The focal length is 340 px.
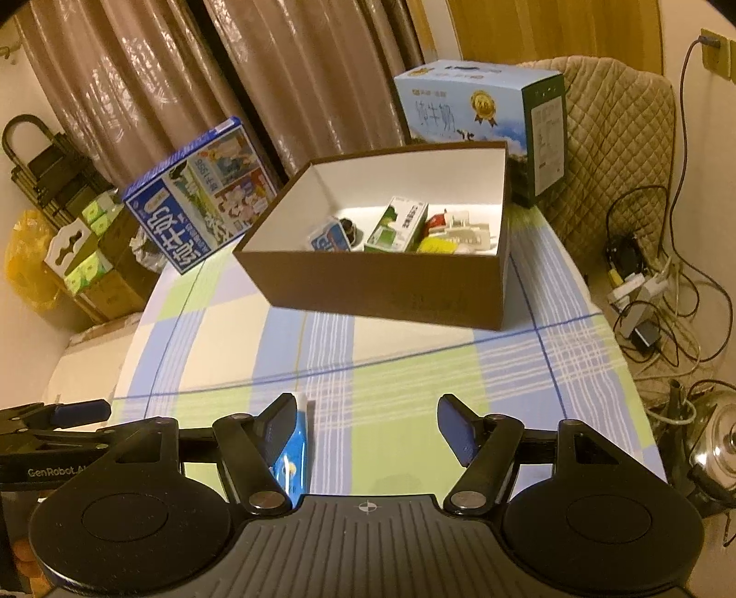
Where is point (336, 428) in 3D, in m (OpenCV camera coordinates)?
(-0.035, 0.122, 0.371)

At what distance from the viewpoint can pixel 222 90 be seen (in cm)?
118.2

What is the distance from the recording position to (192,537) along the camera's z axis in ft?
0.14

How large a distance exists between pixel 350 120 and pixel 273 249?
47.66 inches

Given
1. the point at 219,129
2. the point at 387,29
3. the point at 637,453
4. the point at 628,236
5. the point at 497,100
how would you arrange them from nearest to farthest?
the point at 637,453 < the point at 497,100 < the point at 219,129 < the point at 628,236 < the point at 387,29

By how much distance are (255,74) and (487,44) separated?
1.14 m

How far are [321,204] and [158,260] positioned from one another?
0.93m

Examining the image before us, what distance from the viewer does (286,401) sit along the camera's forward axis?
12.2cm

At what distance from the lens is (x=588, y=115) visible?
1.606ft

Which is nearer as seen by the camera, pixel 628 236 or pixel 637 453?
pixel 637 453

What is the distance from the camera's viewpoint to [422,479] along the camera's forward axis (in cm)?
30.6

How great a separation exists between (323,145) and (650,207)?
138.8 centimetres

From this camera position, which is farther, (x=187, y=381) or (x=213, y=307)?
(x=213, y=307)

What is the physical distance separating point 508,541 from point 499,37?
73.5 centimetres

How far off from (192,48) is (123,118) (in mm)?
575

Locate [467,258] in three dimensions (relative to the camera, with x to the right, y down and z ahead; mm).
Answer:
(92, -56, 306)

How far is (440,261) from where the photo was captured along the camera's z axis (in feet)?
1.05

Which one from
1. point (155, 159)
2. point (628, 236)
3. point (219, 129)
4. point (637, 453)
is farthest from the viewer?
point (155, 159)

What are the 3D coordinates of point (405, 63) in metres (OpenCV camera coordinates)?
(0.156, -1.048, 1.124)

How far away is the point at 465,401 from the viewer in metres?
0.34

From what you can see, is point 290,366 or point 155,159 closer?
point 290,366

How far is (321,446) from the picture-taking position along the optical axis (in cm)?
36.1

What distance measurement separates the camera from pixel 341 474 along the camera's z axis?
0.34 meters
